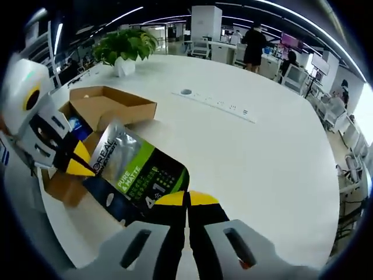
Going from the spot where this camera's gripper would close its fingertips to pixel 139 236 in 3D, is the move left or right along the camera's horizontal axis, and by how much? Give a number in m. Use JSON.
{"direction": "left", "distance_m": 0.036}

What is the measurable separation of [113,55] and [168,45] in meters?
5.562

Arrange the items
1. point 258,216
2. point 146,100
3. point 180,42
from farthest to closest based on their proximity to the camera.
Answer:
point 180,42
point 146,100
point 258,216

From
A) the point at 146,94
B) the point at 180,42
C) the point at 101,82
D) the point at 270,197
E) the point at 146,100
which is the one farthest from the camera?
the point at 180,42

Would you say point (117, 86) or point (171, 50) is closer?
point (117, 86)

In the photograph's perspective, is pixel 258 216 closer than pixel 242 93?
Yes

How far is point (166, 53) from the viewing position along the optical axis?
4276 mm

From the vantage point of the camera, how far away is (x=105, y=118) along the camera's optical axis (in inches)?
6.20

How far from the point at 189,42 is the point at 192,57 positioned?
2564mm

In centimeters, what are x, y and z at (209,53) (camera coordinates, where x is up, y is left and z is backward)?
(208.2, -57.8, -246.7)

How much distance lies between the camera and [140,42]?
45.2 centimetres

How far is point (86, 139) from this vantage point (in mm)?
151

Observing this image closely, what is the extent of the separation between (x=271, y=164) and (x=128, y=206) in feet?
0.932

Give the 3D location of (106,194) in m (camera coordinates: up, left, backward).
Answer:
(-0.078, 0.109, -0.129)

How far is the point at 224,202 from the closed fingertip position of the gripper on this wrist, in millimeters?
89

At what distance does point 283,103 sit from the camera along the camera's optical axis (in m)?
0.414

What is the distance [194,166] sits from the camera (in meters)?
0.225

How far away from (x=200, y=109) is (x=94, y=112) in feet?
0.940

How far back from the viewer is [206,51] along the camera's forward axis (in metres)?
2.465

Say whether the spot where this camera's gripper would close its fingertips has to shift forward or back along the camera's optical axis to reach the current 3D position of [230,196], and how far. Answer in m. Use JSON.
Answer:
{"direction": "forward", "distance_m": 0.056}

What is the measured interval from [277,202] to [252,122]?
0.227 metres

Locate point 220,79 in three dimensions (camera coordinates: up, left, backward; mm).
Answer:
(273, -156, -515)

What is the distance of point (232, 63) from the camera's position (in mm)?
2478

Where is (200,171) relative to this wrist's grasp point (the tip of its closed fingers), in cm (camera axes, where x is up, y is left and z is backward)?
(-0.7, -1.3, -9.0)

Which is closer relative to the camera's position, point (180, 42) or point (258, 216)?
point (258, 216)

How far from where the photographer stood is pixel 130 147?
6.09 inches

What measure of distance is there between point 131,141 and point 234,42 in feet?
18.496
